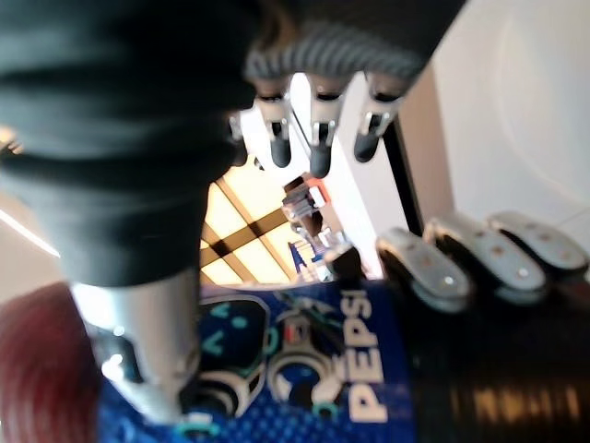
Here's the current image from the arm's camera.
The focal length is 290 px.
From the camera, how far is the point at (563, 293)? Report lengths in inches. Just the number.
3.7
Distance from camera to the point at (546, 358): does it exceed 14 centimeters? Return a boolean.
False
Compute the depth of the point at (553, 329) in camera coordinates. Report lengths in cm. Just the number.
8.5
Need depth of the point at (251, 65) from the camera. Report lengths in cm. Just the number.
7.7
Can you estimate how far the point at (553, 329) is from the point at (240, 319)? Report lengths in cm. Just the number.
9.6
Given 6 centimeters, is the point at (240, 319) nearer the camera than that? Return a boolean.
False
